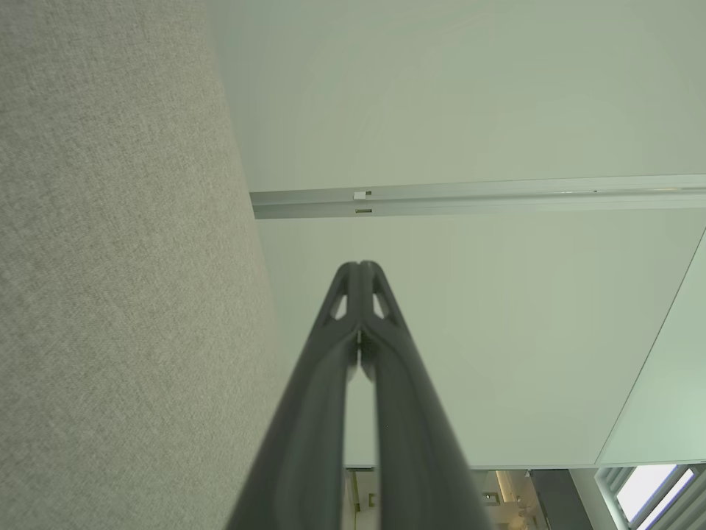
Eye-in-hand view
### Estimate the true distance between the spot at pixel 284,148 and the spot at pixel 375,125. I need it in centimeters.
17.9 centimeters

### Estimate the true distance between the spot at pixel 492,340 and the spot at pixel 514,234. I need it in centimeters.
30.4 centimeters

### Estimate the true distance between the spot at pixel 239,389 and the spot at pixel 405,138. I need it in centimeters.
52.1 centimeters

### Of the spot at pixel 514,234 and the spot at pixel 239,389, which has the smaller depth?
the spot at pixel 239,389

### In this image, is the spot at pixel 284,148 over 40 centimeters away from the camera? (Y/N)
Y

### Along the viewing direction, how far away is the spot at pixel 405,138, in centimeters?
66.4 centimeters

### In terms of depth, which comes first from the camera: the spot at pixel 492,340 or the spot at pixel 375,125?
the spot at pixel 375,125

